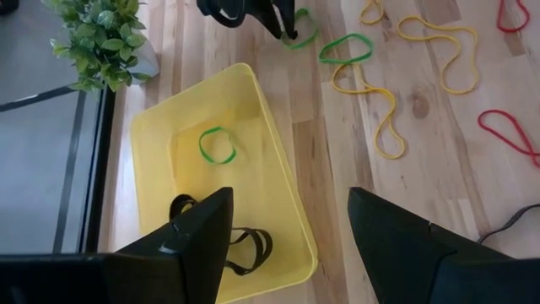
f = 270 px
**Question:** What's the camera's distance to the yellow bin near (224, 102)? Use a full sentence.
**Answer:** Along the camera's viewing axis, the yellow bin is 15.4 inches out.

**Question:** By how much, and which way, is the yellow bin off to the side of the gripper? Use a full sentence.
**Answer:** I need to move sideways to line up with the yellow bin, and the move is 3.1 inches left.

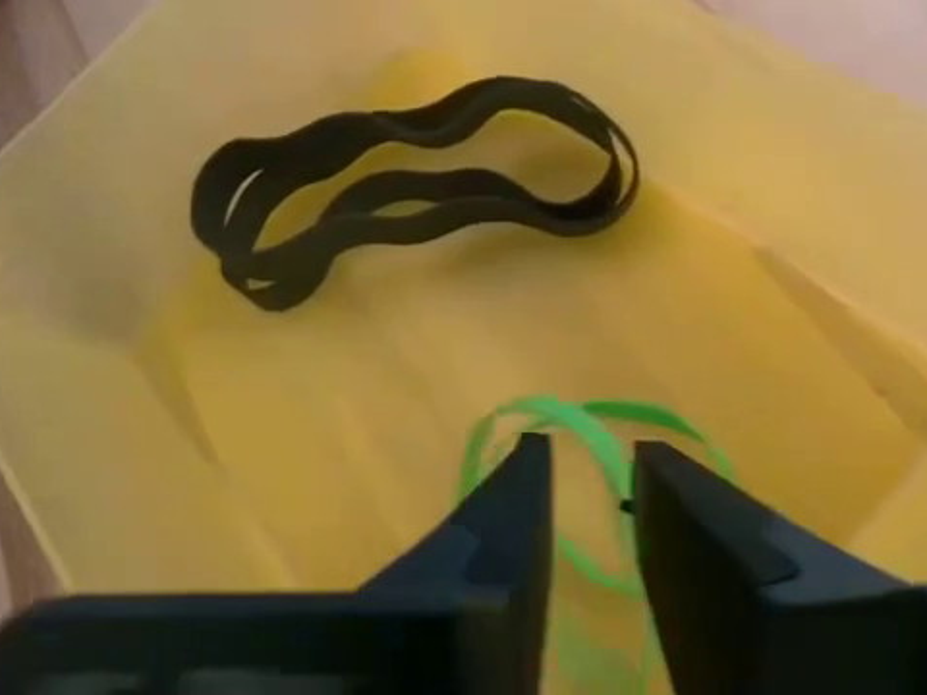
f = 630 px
**Question:** What's the camera's distance to the shallow translucent yellow plastic bin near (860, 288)? Use a full sentence.
**Answer:** Along the camera's viewing axis, the shallow translucent yellow plastic bin is 6.7 inches out.

**Question:** By how much, and which way, is the shallow translucent yellow plastic bin off to the side of the gripper? Use a full sentence.
**Answer:** I need to move sideways to line up with the shallow translucent yellow plastic bin, and the move is 3.0 inches right.

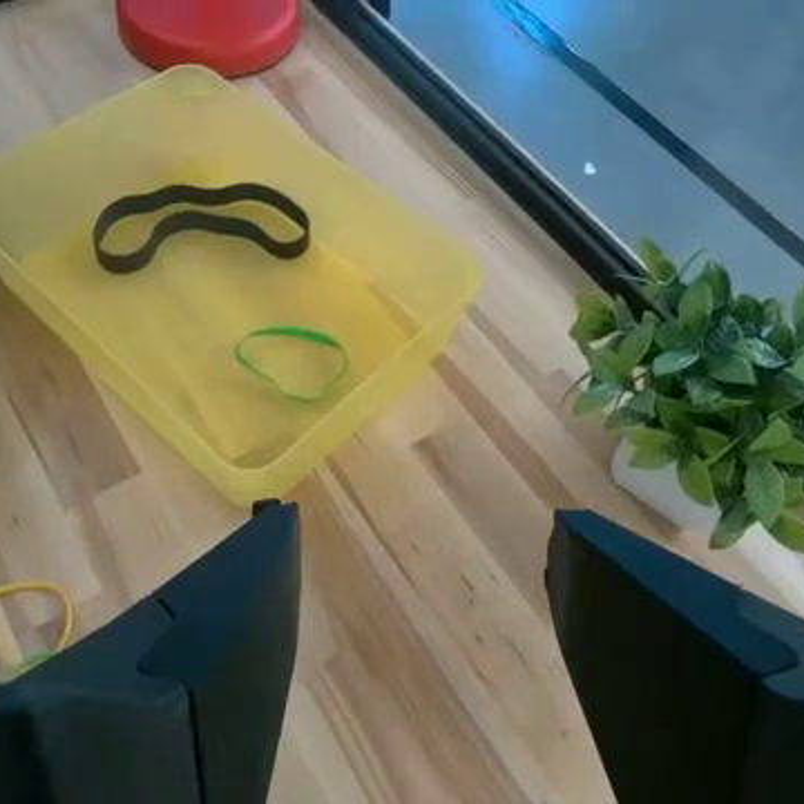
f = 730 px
**Question:** What's the camera's distance to the shallow translucent yellow plastic bin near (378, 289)? Use a full sentence.
**Answer:** Along the camera's viewing axis, the shallow translucent yellow plastic bin is 18.4 inches out.

**Question:** By how much, and which way, is the shallow translucent yellow plastic bin off to the side of the gripper? Use a full sentence.
**Answer:** I need to move sideways to line up with the shallow translucent yellow plastic bin, and the move is 0.1 inches left.

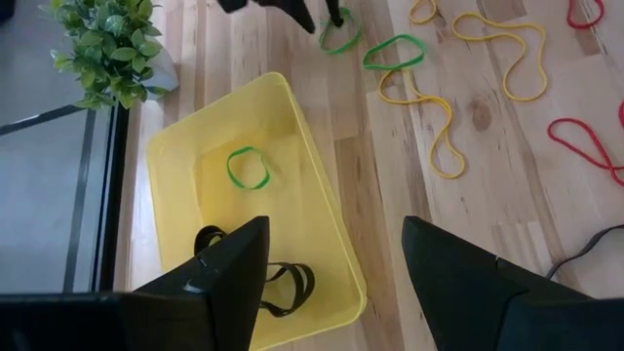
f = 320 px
**Question:** What's the camera's distance to the yellow bin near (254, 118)? Use a full sentence.
**Answer:** Along the camera's viewing axis, the yellow bin is 15.4 inches out.

**Question:** By how much, and which way, is the yellow bin off to the side of the gripper? Use a full sentence.
**Answer:** I need to move sideways to line up with the yellow bin, and the move is 3.3 inches left.

